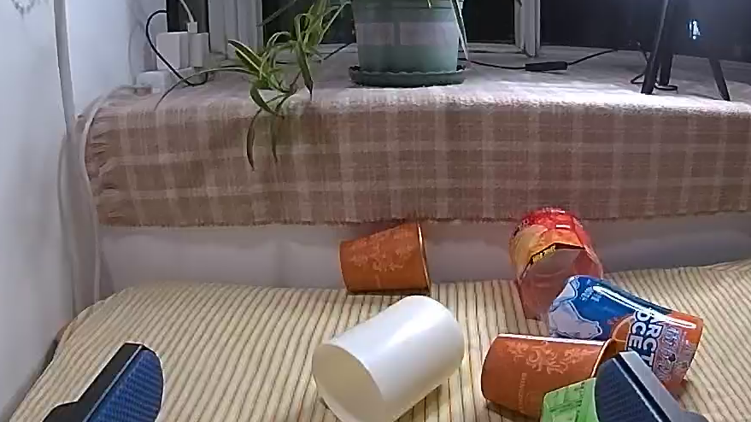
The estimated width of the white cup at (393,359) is 65 millimeters.
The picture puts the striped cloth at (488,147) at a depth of 519 millimeters.
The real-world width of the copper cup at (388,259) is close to 83 millimeters.
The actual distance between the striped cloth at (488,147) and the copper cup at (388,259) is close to 150 millimeters.
